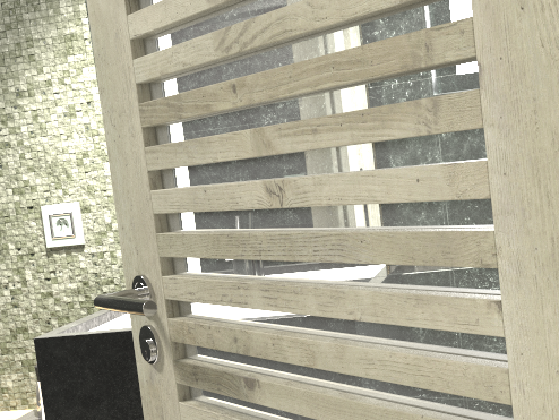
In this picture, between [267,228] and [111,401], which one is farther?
[111,401]

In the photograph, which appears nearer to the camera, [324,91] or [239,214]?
[324,91]

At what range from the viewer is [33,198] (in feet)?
10.1

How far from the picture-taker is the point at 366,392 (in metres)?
1.15

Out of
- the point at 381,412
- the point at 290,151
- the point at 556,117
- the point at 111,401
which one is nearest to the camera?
the point at 556,117

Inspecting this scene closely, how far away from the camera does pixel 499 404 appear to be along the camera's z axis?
960mm

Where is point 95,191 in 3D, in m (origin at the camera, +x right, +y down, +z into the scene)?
(-0.55, -0.05, 3.02)

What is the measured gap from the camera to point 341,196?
1.10m

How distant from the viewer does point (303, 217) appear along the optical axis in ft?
3.97

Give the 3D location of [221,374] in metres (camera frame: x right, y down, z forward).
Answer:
(-0.08, 0.23, 1.40)

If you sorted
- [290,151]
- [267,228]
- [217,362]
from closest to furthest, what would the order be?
[290,151] < [267,228] < [217,362]

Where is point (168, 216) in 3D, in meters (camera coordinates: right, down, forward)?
(-0.17, 0.01, 1.52)

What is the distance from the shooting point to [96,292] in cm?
304

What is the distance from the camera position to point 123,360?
237 cm

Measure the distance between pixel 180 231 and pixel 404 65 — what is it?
60cm

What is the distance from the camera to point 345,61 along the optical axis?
1.07 m

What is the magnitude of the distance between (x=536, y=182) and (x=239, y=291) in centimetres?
56

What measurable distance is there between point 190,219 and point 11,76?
1778 millimetres

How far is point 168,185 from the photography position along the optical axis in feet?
4.95

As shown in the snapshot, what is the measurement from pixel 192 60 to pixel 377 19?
1.23ft

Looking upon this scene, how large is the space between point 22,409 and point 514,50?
8.54 feet

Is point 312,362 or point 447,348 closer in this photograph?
point 447,348

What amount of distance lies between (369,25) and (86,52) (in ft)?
6.77
